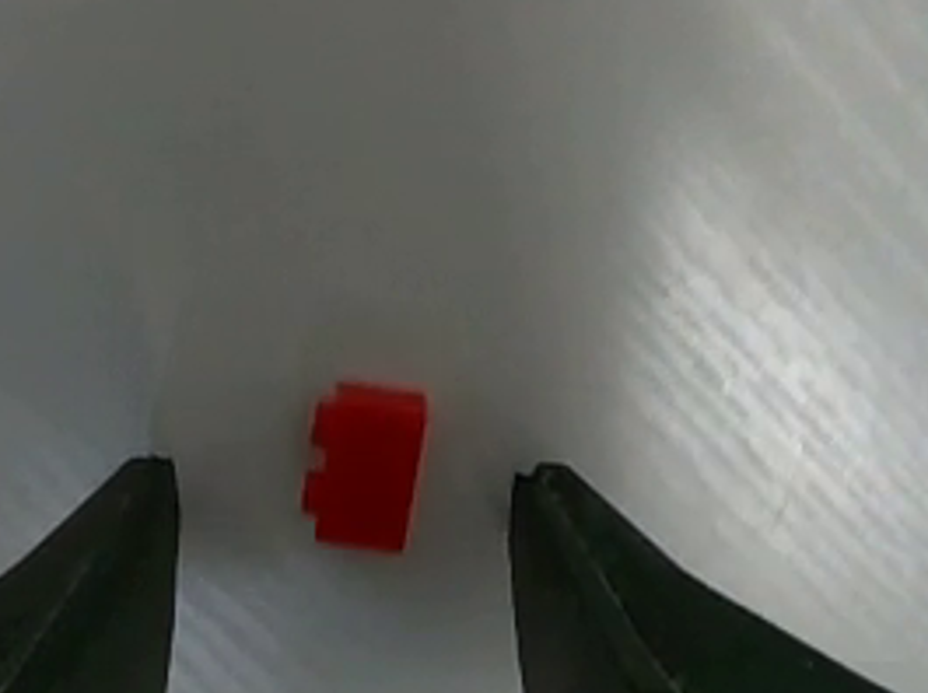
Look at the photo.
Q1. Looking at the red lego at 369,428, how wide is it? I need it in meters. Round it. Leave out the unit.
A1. 0.01

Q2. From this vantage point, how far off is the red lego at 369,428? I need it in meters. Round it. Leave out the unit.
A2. 0.14

